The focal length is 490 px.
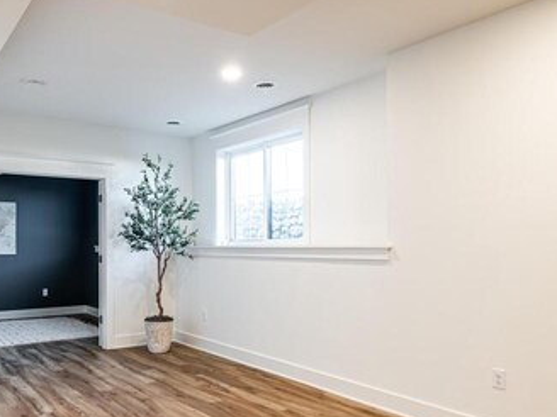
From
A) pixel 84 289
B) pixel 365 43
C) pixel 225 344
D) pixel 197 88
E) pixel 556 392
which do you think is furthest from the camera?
pixel 84 289

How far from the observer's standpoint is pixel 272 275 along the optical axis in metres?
4.60

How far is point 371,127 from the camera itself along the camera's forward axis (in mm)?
4002

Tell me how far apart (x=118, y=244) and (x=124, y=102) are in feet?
5.59

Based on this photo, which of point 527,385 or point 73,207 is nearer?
point 527,385

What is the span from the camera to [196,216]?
19.1ft

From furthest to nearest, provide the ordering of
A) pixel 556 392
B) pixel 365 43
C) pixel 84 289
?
pixel 84 289 → pixel 365 43 → pixel 556 392

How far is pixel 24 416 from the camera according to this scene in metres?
3.13

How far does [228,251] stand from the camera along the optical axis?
16.8 ft

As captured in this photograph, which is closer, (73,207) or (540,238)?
(540,238)

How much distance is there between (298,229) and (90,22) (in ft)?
8.42

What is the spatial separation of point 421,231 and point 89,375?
3.07 m

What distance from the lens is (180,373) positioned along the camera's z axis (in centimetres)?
433

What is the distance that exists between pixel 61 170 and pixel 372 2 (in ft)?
12.0

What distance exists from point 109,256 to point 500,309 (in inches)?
156

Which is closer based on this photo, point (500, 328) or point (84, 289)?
point (500, 328)

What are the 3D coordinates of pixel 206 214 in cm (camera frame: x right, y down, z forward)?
(-87, 8, 571)

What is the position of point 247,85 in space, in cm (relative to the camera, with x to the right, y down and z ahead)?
(-28, -99, 412)

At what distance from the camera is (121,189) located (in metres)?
5.47

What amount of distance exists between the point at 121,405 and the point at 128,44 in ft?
8.28

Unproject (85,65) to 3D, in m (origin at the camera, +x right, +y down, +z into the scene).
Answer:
(-1.42, -1.04, 3.53)

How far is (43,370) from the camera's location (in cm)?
431

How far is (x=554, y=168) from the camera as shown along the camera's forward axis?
9.19 ft
